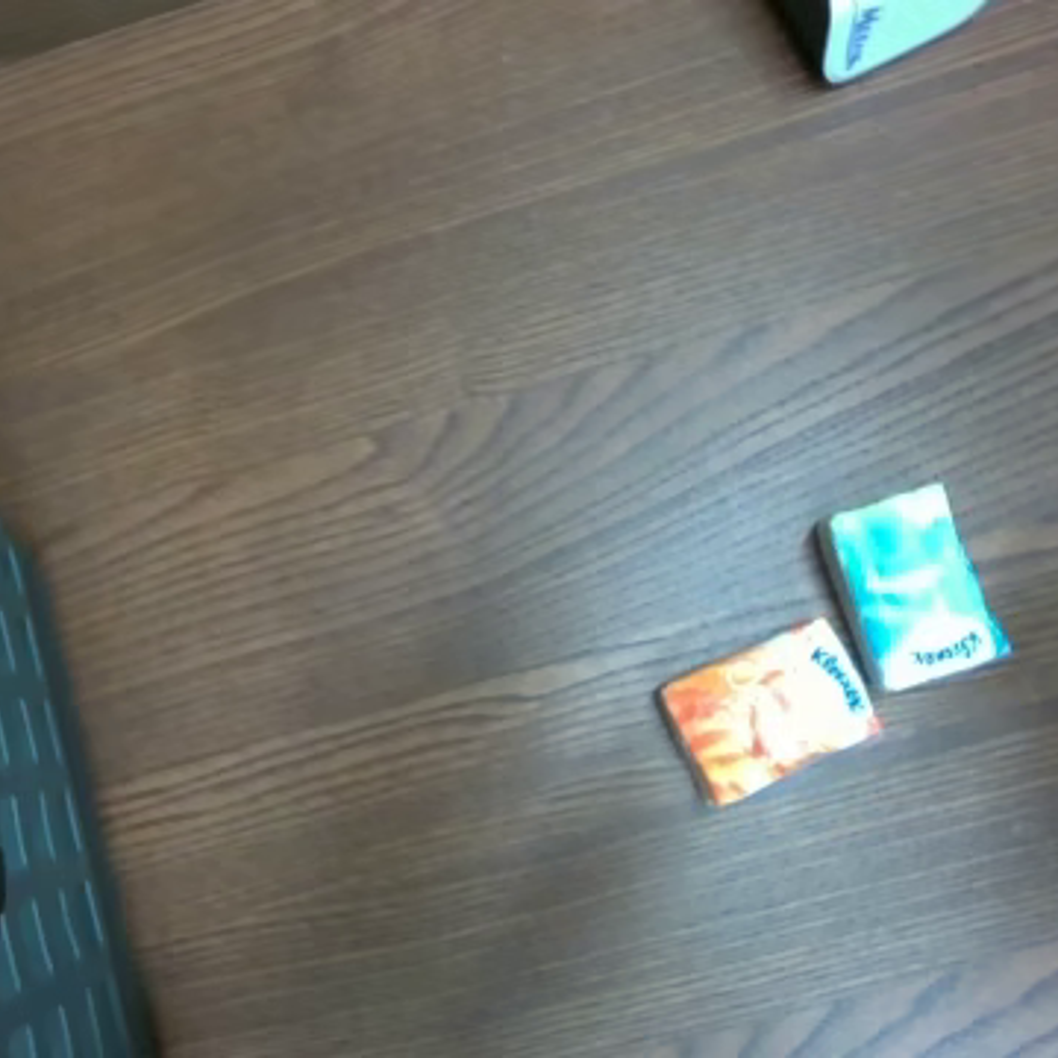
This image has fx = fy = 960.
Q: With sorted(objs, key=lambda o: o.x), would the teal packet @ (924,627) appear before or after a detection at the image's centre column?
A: After.
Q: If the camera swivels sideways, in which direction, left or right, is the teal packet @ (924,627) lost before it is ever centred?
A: Left.
